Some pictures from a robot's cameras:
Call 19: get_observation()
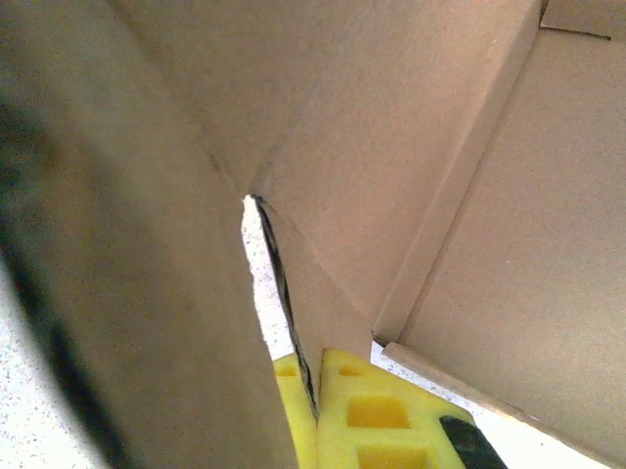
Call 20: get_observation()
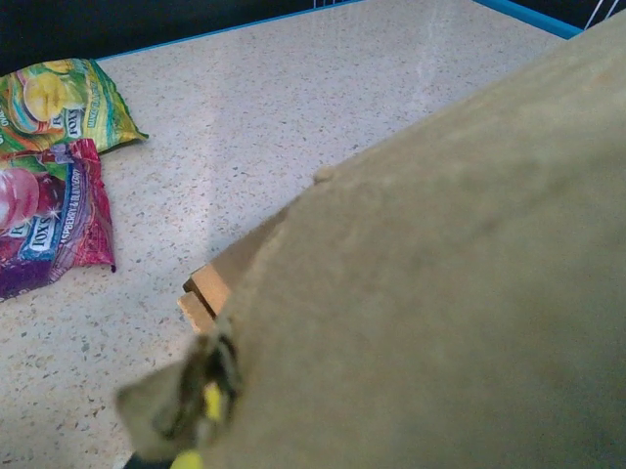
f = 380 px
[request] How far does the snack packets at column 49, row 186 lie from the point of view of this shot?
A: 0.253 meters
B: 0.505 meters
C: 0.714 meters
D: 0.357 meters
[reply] A
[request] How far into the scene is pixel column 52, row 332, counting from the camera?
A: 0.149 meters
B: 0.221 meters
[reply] B
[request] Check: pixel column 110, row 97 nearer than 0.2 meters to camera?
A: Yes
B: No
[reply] B
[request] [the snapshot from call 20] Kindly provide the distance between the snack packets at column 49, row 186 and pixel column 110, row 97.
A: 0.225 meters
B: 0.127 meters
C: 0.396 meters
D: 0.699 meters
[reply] B
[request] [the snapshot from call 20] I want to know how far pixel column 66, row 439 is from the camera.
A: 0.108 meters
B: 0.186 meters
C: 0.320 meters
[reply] B
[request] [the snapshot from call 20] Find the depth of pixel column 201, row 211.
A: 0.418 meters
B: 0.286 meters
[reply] B
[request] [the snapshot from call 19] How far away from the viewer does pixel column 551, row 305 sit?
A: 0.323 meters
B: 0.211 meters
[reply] B
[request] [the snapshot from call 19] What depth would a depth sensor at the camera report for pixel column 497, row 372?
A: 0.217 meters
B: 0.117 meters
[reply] A
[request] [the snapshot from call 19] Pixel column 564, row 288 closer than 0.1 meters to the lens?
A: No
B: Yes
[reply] A
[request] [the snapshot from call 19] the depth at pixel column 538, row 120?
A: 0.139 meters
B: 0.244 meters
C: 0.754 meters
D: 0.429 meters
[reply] B
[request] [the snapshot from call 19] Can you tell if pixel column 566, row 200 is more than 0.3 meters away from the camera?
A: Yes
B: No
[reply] B
